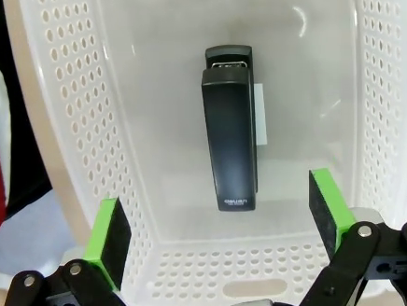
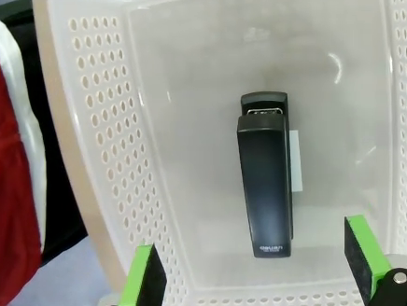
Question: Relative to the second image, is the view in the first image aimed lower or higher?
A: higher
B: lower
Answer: B

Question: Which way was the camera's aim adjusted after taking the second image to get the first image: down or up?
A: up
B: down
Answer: B

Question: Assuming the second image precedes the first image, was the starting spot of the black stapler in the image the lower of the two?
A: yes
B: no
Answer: A

